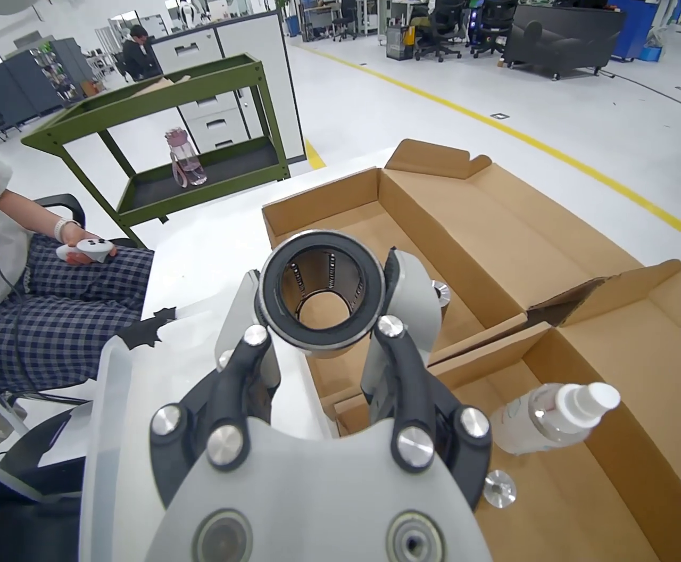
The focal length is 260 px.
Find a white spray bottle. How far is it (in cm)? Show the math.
Pixel: (537, 420)
Endpoints: (549, 383), (563, 447)
Apparent size = √((563 − 549)² + (447 − 383)²) = 66 px
Physical size ≈ 4.2 cm
Distance from the camera = focal length × physical size ÷ apparent size = 260 × 4.2 ÷ 66 = 16.5 cm
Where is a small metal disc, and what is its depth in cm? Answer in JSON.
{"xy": [500, 488], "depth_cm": 17.4}
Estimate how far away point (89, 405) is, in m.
0.580
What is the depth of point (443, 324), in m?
0.305
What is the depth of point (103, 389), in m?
0.229
